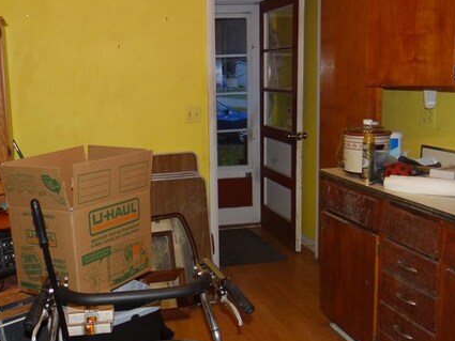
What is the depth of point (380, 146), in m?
2.72
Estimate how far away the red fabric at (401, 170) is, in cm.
253.7
